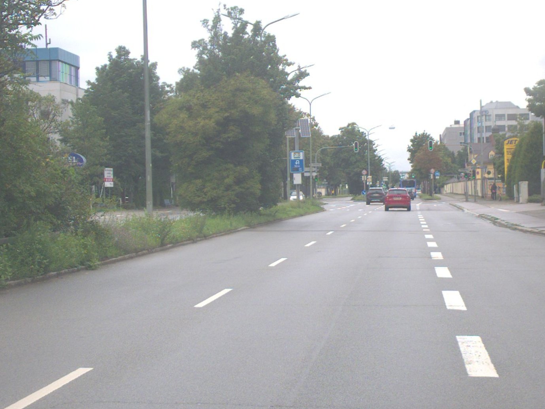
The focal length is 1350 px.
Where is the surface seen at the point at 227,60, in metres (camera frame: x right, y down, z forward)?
(-1.85, -5.83, 55.14)

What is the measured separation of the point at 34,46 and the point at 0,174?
6.55ft

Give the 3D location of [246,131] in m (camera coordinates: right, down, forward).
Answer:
(-1.02, -2.82, 52.38)

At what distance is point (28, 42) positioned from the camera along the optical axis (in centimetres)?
1992

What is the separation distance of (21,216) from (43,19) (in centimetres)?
305

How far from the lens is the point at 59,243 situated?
2197cm

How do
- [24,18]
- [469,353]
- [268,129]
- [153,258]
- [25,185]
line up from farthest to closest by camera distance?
[268,129] > [153,258] > [25,185] > [24,18] > [469,353]

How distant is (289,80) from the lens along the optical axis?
2179 inches

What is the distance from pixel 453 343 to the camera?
13.2 meters

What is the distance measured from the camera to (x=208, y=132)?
170ft

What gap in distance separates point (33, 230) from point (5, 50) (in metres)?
3.69

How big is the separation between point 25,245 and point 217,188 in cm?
3029

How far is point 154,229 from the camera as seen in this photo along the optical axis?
106 ft

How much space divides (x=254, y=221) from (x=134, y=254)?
72.1ft

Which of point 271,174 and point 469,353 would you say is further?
point 271,174

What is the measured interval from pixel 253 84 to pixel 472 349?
133 feet

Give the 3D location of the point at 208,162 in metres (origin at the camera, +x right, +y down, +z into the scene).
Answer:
(-2.49, -1.62, 52.86)

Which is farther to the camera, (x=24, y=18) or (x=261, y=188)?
(x=261, y=188)

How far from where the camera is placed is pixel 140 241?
94.1 feet

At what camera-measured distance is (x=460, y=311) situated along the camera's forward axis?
16.7 m

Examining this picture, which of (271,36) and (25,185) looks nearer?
(25,185)

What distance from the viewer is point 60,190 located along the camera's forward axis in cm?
2243

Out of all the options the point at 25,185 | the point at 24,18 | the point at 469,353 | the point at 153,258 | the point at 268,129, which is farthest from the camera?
the point at 268,129
